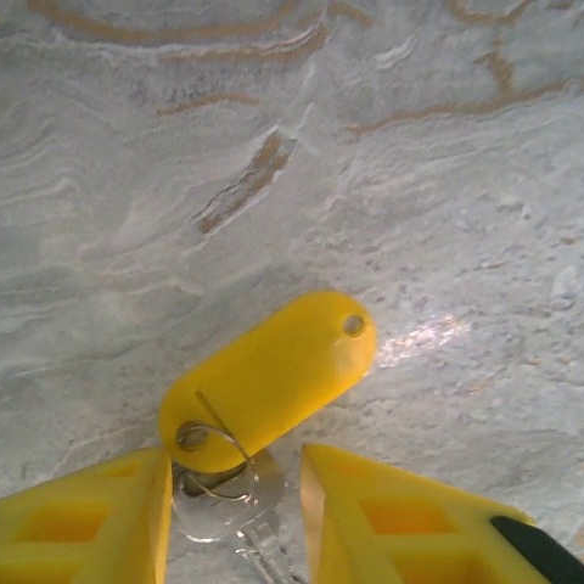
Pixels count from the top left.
**Question:** Sideways, where's the long yellow tag compared to the fingertips, in inches?
**Answer:** 0.3 inches to the right

**Question:** The gripper should point straight at the silver key. How far must it move in each in-plane direction, in inches?
**Answer:** 0.1 inches to the left, 0.5 inches down

**Question:** Using the camera on the wrist, should the hand be nudged up or down to point right at the long yellow tag?
(a) up
(b) down
**Answer:** a

**Question:** how far ahead of the gripper tips is the long yellow tag along its axis
Measure in inches.
**Answer:** 0.3 inches

**Question:** Distance of the silver key from the lens?
(a) 2.6 inches
(b) 4.0 inches
**Answer:** b

